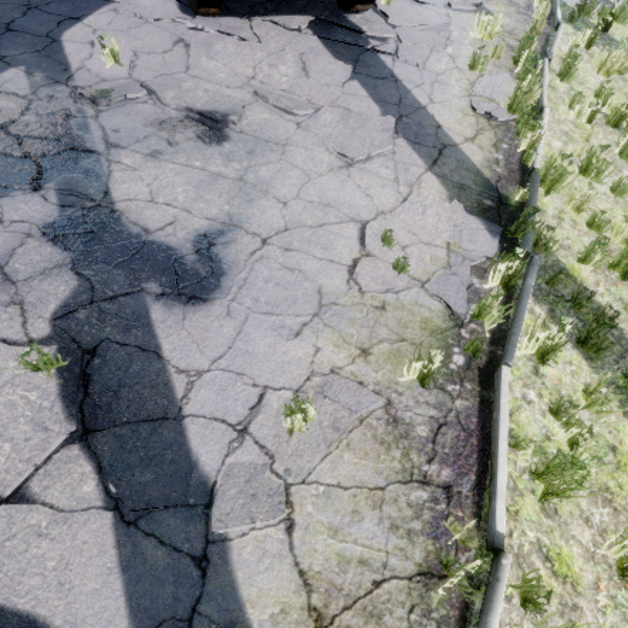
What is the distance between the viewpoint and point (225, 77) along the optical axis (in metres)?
6.22

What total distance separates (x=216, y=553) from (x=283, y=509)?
51 cm

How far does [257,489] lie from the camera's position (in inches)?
123

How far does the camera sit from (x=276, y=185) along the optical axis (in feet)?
16.7

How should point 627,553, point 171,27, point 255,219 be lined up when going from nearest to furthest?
1. point 627,553
2. point 255,219
3. point 171,27

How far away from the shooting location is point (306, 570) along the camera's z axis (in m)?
2.89

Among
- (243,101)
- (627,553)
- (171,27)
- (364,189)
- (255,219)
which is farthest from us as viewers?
(171,27)

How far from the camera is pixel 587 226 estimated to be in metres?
5.21

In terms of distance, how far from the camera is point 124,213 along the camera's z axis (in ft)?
15.1

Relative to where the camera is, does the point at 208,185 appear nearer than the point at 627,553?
No

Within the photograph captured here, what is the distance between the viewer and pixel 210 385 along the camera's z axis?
3616 millimetres

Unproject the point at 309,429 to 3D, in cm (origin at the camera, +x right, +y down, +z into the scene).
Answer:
(-3, 90, 343)

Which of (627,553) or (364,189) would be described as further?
(364,189)

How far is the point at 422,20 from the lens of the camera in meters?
7.85

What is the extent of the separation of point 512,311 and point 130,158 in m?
4.28

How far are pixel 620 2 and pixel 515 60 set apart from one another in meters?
4.37

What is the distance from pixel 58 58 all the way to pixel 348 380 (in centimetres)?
555

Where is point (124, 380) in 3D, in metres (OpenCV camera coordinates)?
(-1.46, 0.53, 3.58)

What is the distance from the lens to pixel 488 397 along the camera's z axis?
3.78m

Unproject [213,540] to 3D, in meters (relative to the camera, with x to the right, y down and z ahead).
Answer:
(-0.66, 1.51, 2.95)

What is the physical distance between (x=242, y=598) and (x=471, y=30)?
8846mm

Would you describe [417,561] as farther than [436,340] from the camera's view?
No

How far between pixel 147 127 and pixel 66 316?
265cm
